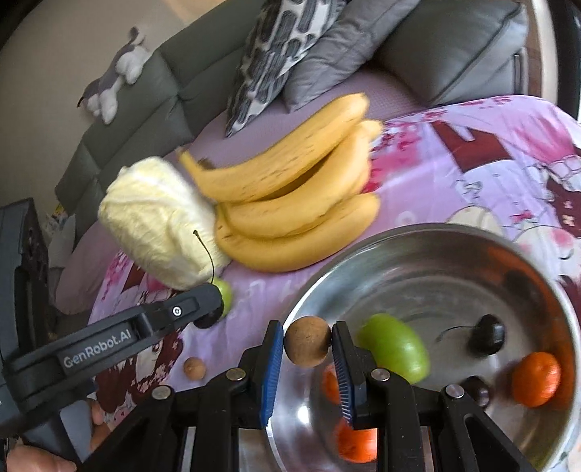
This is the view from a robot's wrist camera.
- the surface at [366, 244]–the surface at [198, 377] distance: 0.213 metres
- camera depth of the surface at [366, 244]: 0.185 metres
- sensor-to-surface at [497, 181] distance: 0.185 metres
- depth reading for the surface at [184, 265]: 0.236 metres
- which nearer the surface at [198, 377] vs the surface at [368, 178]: the surface at [198, 377]
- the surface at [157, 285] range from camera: 0.358 metres
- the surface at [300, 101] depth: 0.449 metres
